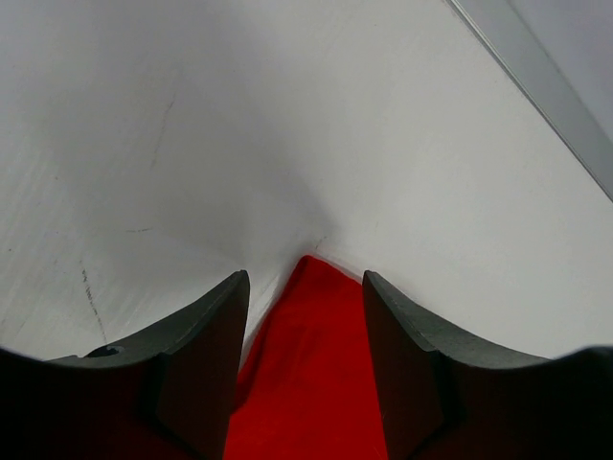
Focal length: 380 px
Find a grey frame strip. Give the pixel, then the depth in cm. Answer 'can't see it' if you can't see it.
(545, 86), 18cm

Verify: the spot at pixel (573, 183) has smaller depth from the camera than the spot at pixel (39, 261).
no

Kindly provide the distance between the spot at pixel (541, 227) and the spot at pixel (281, 188). A rough figure will do.
15cm

